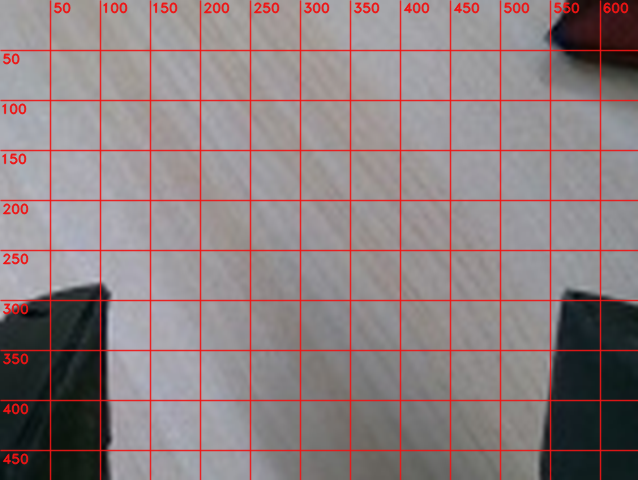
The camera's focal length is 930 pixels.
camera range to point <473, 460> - 14 cm
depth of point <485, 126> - 15 cm
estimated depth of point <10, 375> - 8 cm
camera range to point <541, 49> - 15 cm
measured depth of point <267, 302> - 15 cm
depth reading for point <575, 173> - 15 cm
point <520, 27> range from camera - 15 cm
